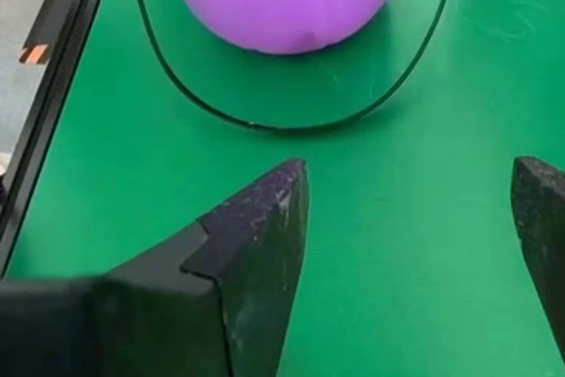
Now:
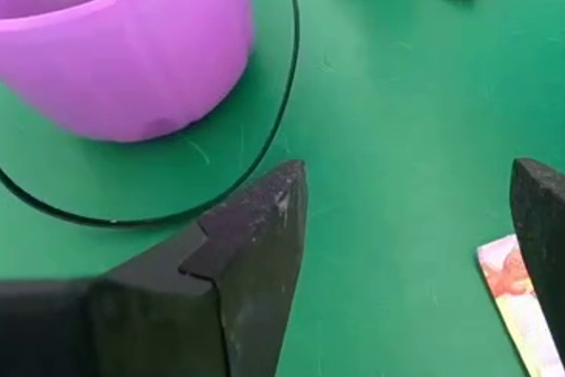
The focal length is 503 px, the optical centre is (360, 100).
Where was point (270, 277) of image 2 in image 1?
on the gripper
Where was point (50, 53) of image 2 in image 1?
out of view
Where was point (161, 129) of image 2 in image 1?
[304, 45]
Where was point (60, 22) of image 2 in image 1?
out of view
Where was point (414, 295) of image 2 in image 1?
hidden
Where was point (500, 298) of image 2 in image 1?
out of view
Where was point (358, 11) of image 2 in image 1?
out of view
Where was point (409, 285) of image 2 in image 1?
hidden
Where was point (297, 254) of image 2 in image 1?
on the gripper
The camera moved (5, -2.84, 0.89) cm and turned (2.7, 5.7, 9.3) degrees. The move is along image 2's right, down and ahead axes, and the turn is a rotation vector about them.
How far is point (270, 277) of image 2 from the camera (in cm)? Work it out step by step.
Same point in image 1: it moves with the camera, so can't triangulate
Depth ≈ 7.7 cm
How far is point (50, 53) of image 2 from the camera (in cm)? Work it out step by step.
Same point in image 1: out of view, so can't triangulate
Depth ≈ 22.0 cm
